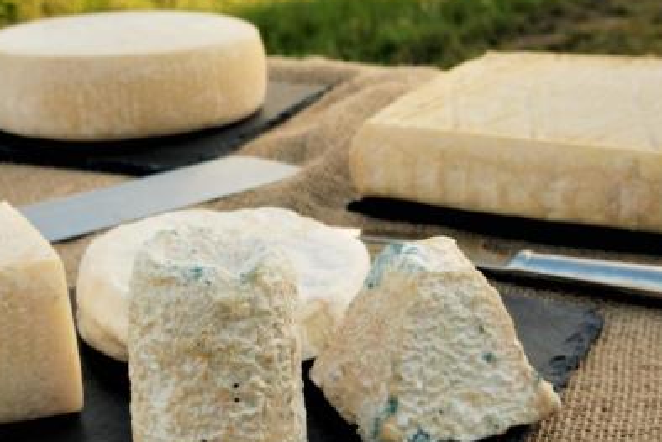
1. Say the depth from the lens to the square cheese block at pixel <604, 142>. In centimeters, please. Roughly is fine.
The depth of the square cheese block at pixel <604, 142> is 67 centimeters.
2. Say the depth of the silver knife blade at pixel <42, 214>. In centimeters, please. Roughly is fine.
The depth of the silver knife blade at pixel <42, 214> is 74 centimeters.
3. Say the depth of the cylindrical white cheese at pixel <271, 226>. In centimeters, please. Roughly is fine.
The depth of the cylindrical white cheese at pixel <271, 226> is 63 centimeters.
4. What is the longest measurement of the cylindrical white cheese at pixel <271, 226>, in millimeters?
The longest visible dimension of the cylindrical white cheese at pixel <271, 226> is 116 millimeters.
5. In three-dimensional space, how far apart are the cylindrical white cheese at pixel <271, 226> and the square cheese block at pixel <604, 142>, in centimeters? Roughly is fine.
Going straight from the cylindrical white cheese at pixel <271, 226> to the square cheese block at pixel <604, 142> covers 16 centimeters.
